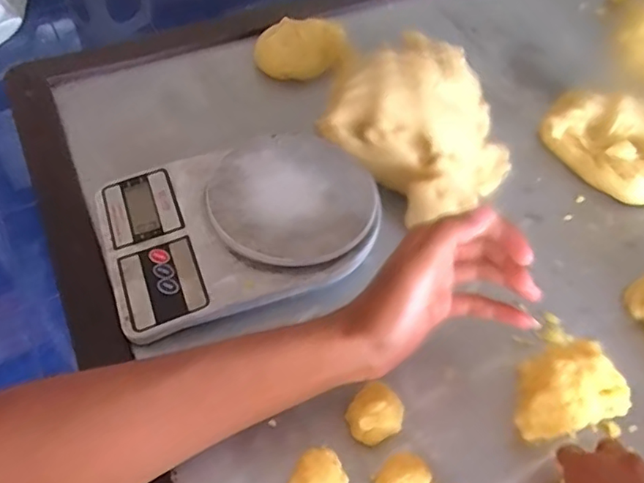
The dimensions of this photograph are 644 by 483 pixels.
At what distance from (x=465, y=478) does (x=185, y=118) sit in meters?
0.385

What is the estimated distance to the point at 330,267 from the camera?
425mm

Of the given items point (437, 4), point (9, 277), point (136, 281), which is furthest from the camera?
point (9, 277)

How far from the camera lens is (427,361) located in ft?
1.357

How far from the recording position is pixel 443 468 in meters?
0.359

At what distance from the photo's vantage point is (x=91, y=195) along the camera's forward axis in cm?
48.2

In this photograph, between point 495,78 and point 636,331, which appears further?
point 495,78

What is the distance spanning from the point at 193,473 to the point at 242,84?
1.286ft

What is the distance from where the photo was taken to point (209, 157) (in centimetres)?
47.8

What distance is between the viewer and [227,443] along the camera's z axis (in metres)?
0.362

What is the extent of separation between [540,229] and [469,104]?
0.421ft

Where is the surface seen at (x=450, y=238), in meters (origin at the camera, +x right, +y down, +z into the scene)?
(0.070, -0.002, 0.304)

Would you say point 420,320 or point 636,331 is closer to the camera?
point 420,320

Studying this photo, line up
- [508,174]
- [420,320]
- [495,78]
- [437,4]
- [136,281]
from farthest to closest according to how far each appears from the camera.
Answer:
[437,4] > [495,78] > [508,174] > [136,281] > [420,320]

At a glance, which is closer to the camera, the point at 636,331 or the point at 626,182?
the point at 636,331

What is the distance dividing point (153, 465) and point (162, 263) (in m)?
0.157

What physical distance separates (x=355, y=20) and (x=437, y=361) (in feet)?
1.469

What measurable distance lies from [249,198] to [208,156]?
68 mm

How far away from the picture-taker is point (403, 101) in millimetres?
438

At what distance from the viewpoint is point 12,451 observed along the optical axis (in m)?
0.284

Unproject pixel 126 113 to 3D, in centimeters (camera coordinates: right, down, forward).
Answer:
(-18.8, -12.3, 53.5)

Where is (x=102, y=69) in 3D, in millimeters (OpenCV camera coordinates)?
(-232, -182, 588)

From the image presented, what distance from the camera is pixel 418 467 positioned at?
1.096 ft
